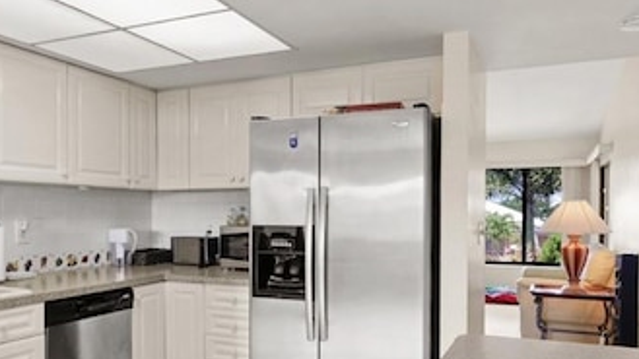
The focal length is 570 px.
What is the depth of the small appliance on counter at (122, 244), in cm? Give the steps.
Edge pixels: (122, 227), (122, 267)
Actual size ≈ 27.4 cm
Size in pixels = 267 − 227 = 40 px
Depth = focal length × actual size / size in pixels = 570 × 27.4 / 40 = 390.4 cm
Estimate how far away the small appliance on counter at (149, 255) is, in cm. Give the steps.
Edge pixels: (130, 256), (172, 256)
Actual size ≈ 30.0 cm
Size in pixels = 172 − 130 = 42 px
Depth = focal length × actual size / size in pixels = 570 × 30.0 / 42 = 407.1 cm
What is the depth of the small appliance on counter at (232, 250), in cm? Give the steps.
Edge pixels: (234, 226), (234, 269)
Actual size ≈ 28.5 cm
Size in pixels = 269 − 226 = 43 px
Depth = focal length × actual size / size in pixels = 570 × 28.5 / 43 = 377.8 cm
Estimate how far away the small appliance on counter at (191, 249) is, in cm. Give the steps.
Edge pixels: (170, 250), (218, 250)
Actual size ≈ 33.2 cm
Size in pixels = 218 − 170 = 48 px
Depth = focal length × actual size / size in pixels = 570 × 33.2 / 48 = 394.2 cm
